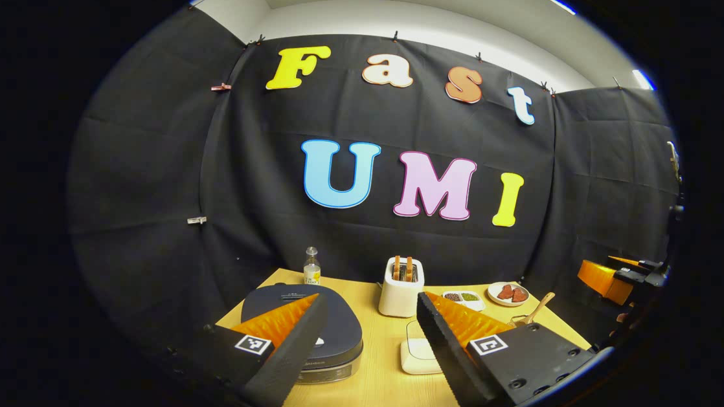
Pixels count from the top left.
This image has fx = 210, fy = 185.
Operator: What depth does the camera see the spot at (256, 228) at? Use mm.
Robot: Around 830 mm
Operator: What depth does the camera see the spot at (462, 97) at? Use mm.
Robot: Around 761 mm
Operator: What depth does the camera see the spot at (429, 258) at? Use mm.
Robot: Around 813 mm
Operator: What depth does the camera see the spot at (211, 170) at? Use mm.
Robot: Around 770 mm
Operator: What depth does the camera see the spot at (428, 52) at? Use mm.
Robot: Around 737 mm
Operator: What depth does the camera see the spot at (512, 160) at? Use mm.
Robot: Around 767 mm
